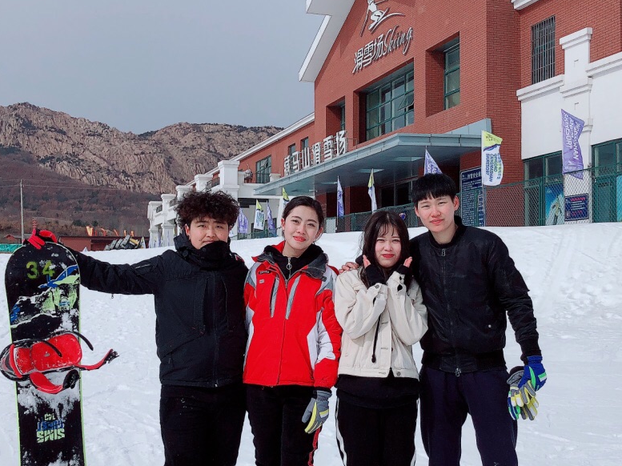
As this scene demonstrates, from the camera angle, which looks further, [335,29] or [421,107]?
[335,29]

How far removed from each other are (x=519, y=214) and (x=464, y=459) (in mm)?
15006

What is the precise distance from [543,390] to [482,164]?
42.7ft

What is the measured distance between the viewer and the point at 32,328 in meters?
3.12

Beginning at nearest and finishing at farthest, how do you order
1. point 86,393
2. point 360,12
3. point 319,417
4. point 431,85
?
point 319,417, point 86,393, point 431,85, point 360,12

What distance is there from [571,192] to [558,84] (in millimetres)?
3663

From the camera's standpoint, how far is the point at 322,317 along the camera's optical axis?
10.0 ft

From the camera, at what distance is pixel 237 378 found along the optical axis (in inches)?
122

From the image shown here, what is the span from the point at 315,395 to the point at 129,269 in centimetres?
106

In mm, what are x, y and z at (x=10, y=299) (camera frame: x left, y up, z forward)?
(1354, -300, 3100)

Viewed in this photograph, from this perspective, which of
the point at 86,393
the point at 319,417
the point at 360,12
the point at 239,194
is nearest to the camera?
the point at 319,417

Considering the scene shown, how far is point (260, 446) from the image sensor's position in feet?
10.0

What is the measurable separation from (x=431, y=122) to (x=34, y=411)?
20937mm

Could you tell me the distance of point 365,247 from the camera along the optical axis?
126 inches

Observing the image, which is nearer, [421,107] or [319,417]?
[319,417]

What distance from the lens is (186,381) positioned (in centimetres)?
304

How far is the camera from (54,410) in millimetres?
3052

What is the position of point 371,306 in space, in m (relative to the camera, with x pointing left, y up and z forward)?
(-0.27, -0.32, 2.97)

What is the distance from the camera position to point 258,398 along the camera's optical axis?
9.92 ft

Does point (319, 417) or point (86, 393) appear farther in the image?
point (86, 393)

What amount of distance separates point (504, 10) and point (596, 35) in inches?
125

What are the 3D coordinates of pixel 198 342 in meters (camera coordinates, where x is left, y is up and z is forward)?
(0.51, -0.50, 3.08)

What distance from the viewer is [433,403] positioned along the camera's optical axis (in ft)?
10.4
